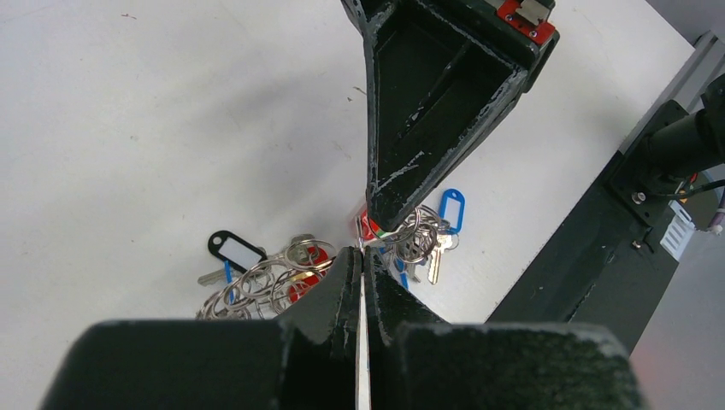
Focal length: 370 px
How far away does the spot at (194, 100) sit from the point where this was shot?
31.9 centimetres
Depth estimate for the spot at (19, 254), please.
25.3 centimetres
does the spot at (601, 127) sit closer to the lens than the spot at (140, 231) does
Write 1 for yes and 0 for no.
0
Tell me if the spot at (35, 117) is nearer to the camera than 40 centimetres. Write 1 for yes and 0 for no.
1
